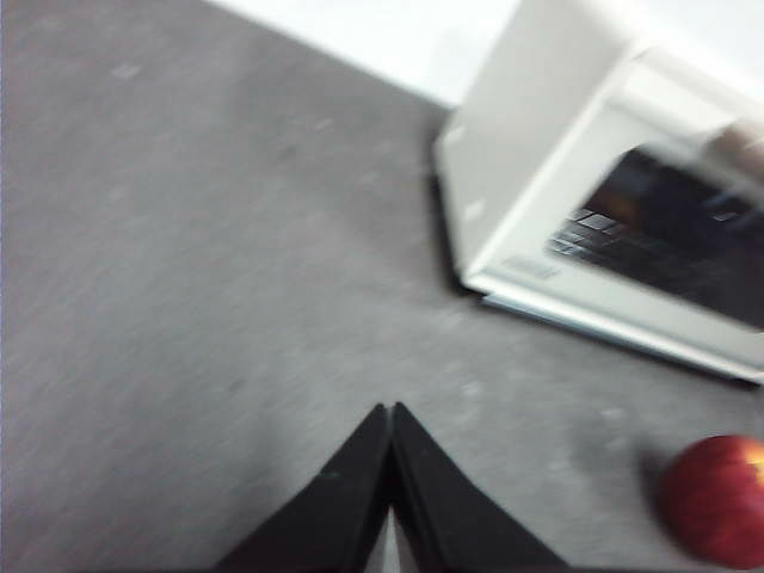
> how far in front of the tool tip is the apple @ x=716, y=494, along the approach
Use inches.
5.9 inches.
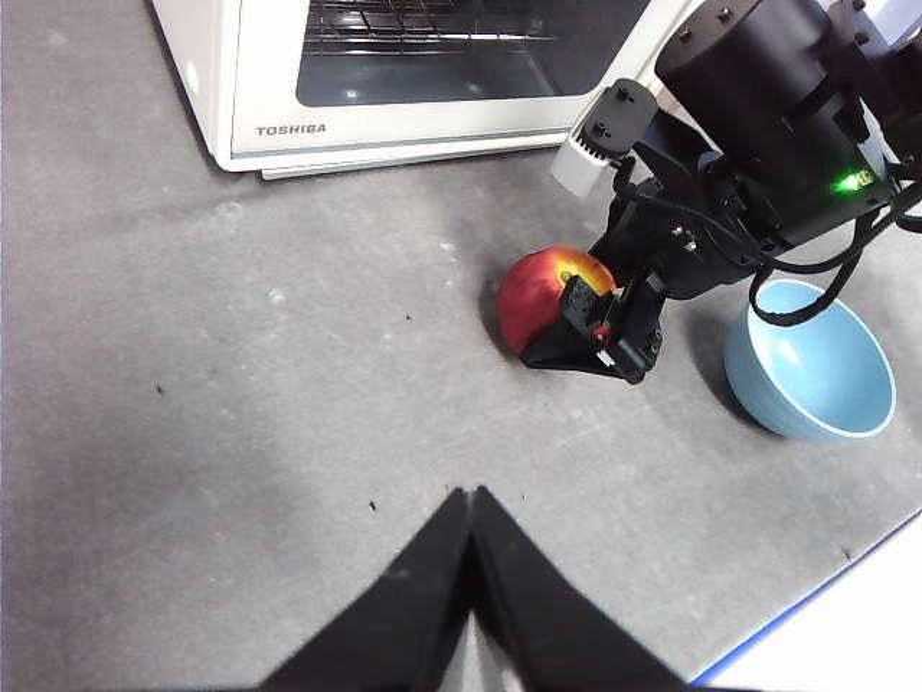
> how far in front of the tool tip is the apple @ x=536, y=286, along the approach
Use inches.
10.6 inches.
